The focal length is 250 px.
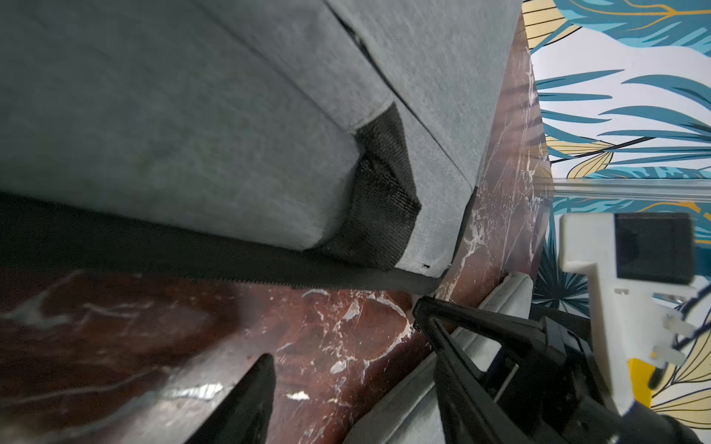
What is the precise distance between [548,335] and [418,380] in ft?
0.31

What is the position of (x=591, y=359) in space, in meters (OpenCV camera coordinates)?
(0.139, 0.076, 0.146)

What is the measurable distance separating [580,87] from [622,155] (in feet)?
0.75

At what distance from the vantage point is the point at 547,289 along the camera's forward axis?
0.62 meters

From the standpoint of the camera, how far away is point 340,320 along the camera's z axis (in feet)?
0.48

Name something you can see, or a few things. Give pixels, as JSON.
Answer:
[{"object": "black mesh gusset", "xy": [384, 193]}]

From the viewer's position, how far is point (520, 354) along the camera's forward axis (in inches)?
5.55

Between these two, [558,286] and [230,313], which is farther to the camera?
[558,286]

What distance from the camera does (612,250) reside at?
0.403 feet

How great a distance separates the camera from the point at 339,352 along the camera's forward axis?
14.9 centimetres

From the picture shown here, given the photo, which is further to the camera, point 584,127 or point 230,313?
point 584,127

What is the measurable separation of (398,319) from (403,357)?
36mm

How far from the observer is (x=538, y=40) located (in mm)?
365

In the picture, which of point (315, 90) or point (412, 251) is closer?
point (315, 90)

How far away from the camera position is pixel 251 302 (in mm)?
106

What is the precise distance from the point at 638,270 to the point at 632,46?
40.8 cm

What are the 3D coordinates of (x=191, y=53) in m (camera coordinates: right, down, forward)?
(-0.037, -0.036, 0.057)

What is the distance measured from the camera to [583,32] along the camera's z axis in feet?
1.11
